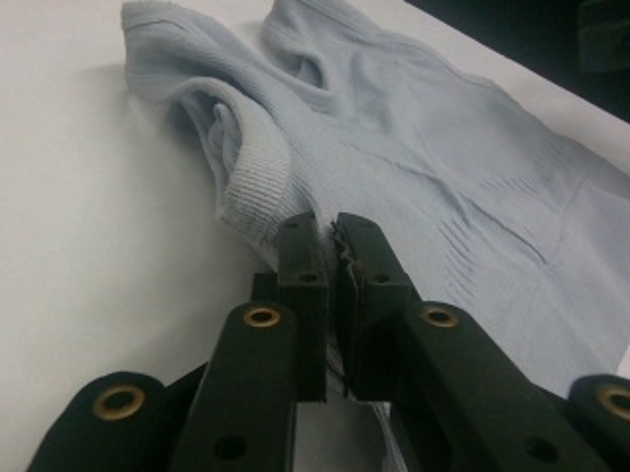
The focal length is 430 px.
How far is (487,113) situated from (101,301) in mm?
276

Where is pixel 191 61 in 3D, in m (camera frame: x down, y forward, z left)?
(-0.082, 0.196, 0.058)

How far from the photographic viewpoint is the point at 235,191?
13.8 centimetres

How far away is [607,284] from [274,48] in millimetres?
255

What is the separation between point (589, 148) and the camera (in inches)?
13.80

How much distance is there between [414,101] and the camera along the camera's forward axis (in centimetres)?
28.6

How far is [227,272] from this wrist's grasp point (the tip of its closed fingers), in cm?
8.3

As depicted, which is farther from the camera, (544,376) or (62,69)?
(62,69)

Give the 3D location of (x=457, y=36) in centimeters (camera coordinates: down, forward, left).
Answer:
(-20.2, 44.1, -14.3)

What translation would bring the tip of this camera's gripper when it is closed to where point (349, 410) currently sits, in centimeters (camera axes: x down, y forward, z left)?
(5.7, 4.6, -1.1)

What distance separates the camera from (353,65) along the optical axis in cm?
28.6

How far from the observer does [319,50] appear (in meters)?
0.285

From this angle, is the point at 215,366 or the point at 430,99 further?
the point at 430,99

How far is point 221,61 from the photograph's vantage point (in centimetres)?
19.0

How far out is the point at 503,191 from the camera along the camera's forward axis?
0.261 m

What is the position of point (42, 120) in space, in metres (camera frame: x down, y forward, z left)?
(-0.061, 0.216, 0.144)

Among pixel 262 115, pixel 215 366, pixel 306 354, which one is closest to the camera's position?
pixel 215 366

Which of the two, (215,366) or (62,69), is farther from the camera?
(62,69)

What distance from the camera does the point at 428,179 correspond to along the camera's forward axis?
24.3 centimetres

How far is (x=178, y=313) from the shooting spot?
6.55 inches

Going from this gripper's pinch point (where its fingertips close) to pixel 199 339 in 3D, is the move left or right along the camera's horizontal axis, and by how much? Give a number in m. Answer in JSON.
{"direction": "left", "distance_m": 0.046}

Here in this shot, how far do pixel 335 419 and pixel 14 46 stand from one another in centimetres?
28.4

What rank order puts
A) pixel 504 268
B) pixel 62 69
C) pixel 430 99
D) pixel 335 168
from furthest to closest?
pixel 430 99 → pixel 62 69 → pixel 504 268 → pixel 335 168

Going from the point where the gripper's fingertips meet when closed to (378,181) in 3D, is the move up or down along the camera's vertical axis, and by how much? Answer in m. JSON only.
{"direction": "up", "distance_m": 0.035}

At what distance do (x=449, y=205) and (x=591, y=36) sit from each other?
6.06 inches

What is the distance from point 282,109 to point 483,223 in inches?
4.83

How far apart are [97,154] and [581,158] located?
12.47 inches
